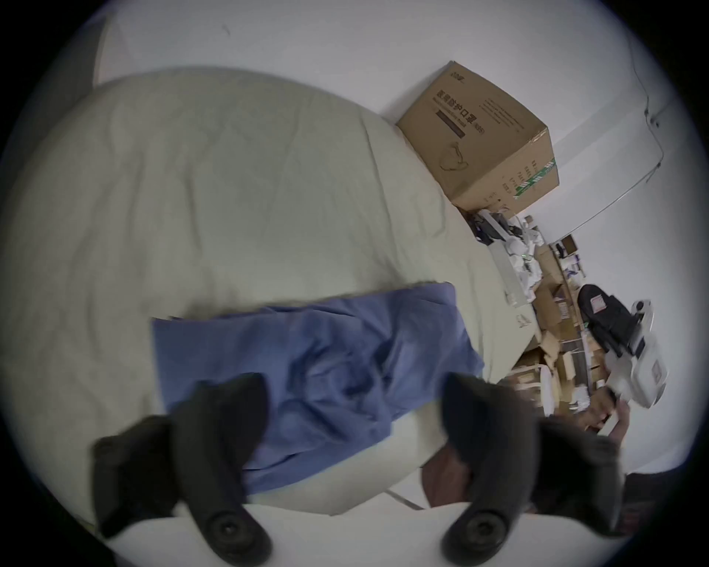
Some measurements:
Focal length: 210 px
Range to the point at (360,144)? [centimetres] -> That's 50.8 cm.
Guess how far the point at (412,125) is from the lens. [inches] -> The camera is 32.4 in from the point at (412,125).
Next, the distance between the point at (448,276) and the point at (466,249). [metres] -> About 0.216 m apart.
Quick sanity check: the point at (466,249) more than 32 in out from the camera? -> No.
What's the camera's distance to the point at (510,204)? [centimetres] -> About 78.2 cm from the camera.
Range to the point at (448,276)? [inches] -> Its depth is about 17.3 in.
